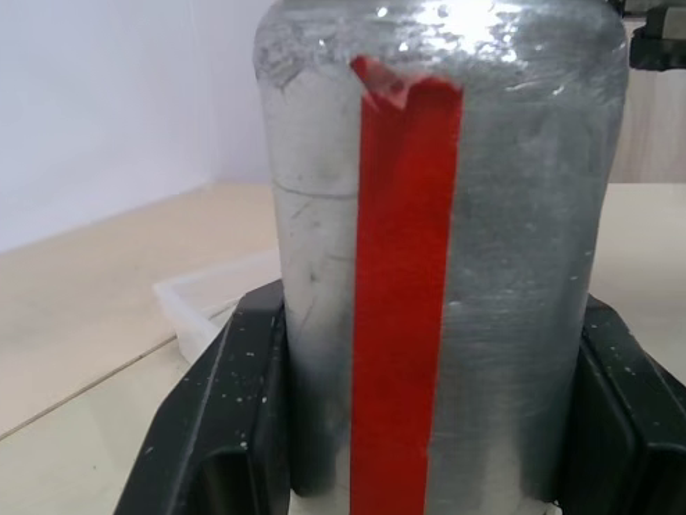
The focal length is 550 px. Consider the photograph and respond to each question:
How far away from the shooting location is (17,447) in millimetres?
252

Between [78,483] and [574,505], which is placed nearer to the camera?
[574,505]

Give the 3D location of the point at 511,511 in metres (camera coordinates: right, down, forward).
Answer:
(0.022, 0.034, 0.071)

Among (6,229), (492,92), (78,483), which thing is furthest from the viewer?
(6,229)

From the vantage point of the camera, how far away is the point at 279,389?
7.0 centimetres

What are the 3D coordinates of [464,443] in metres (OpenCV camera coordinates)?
(0.015, 0.022, 0.065)

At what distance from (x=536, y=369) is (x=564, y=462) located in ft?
0.06

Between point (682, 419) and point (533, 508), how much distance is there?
0.02 m

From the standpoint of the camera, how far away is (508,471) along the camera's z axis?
0.07 meters

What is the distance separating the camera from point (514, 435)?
0.216 feet

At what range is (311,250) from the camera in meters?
0.06

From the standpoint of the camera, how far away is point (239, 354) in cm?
7.0

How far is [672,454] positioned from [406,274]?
0.116 ft

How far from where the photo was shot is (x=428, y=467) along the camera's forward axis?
6.6cm

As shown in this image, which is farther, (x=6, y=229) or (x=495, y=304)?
(x=6, y=229)

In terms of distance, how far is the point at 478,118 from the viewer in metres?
0.06

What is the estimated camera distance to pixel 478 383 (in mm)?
62

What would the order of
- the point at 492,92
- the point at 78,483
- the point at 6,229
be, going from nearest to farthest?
the point at 492,92 → the point at 78,483 → the point at 6,229

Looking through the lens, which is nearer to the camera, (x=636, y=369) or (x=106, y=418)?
(x=636, y=369)

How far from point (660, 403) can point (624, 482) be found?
0.01 meters

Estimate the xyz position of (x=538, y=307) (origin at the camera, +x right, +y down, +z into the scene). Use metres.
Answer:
(0.022, 0.006, 0.060)

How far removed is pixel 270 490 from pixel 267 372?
14mm
